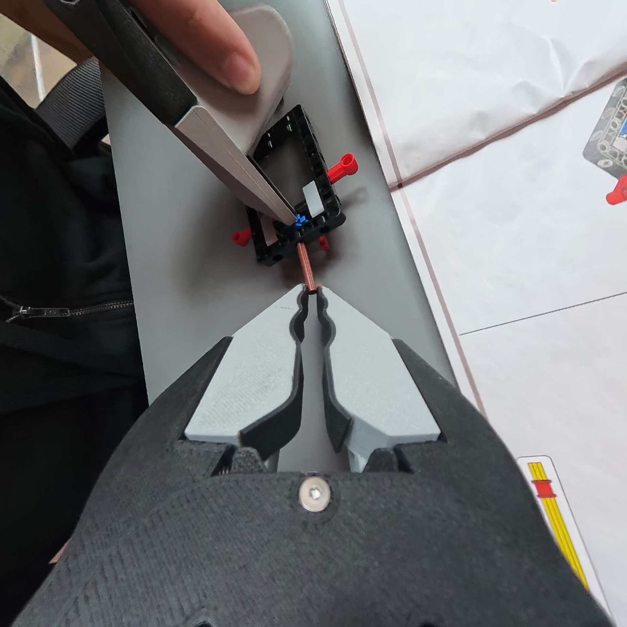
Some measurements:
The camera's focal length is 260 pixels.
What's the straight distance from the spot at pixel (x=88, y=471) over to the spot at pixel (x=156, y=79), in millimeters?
299
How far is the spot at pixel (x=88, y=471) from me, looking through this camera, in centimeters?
23.2
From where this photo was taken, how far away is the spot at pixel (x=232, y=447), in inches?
2.4
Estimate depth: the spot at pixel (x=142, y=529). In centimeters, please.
4.5
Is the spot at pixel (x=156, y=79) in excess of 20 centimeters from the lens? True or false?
False
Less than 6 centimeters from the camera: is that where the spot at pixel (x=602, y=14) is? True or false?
False
